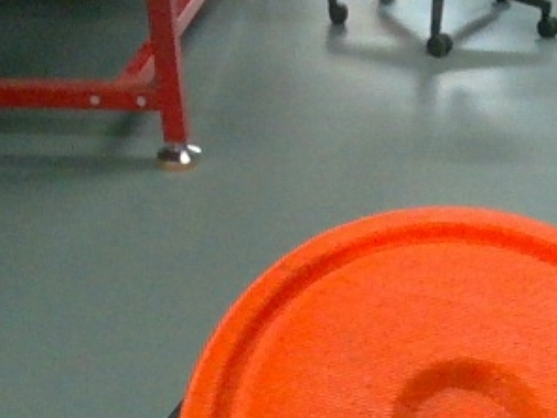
Using depth, how far is the spot at pixel (381, 258) from the spot at pixel (552, 330)? Answer in inches. Number only.
0.6
Which lies at the greater depth: the spot at pixel (552, 330) or the spot at pixel (463, 36)?
spot at pixel (463, 36)
Now find how far the spot at pixel (198, 138) is from the spot at pixel (407, 241). Answer in inches. Number only.
57.7
Can you tell how much farther the camera is from the spot at pixel (198, 138) than from the spot at pixel (407, 241)? Answer in inches. Number only.
57.0
How far is the spot at pixel (339, 375) from me, looking through this camera? Answer in inches. Number only.
2.6
Depth of the spot at pixel (381, 258) from the viewer? Answer in inches. Number only.
2.7
In this picture, how far from the camera is the spot at pixel (478, 234)? Answer in inches. Number only.
2.7
